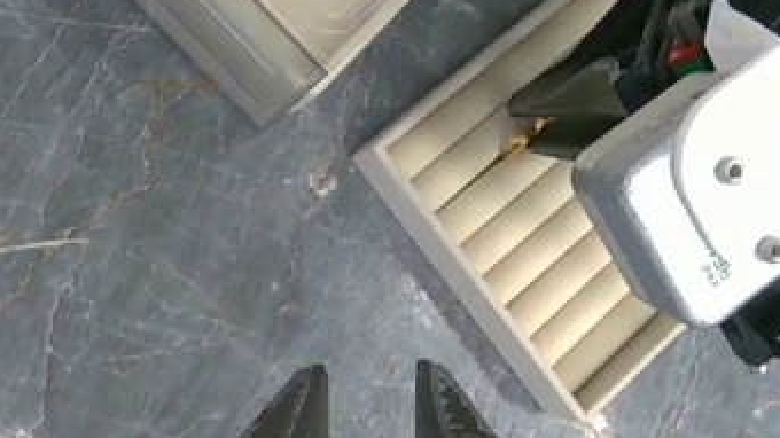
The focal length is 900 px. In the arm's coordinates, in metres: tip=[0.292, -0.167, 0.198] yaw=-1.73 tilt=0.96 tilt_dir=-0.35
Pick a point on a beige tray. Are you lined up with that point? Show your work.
Beige tray: pixel (505, 230)
Going straight down, the gripper lands at: (239, 342)
Offset right in the picture ≈ 0.101 m
Offset up in the picture ≈ 0.042 m
Picture right, in the arm's axes = (cos(yaw), sin(yaw)) = (cos(-1.73), sin(-1.73)) = (-0.159, -0.987)
Picture up, in the arm's axes = (-sin(yaw), cos(yaw)) = (0.987, -0.159)
Move = offset right × picture right + offset up × picture up = 0.101 × (-0.159, -0.987) + 0.042 × (0.987, -0.159) = (0.025, -0.106) m
Goal = tip + move = (0.292, -0.167) + (0.025, -0.106) = (0.317, -0.273) m
Distance to move = √(0.025² + (-0.106)²) = 0.109 m
Lined up (within 0.02 m)? 0.109 ≥ 0.02, so no
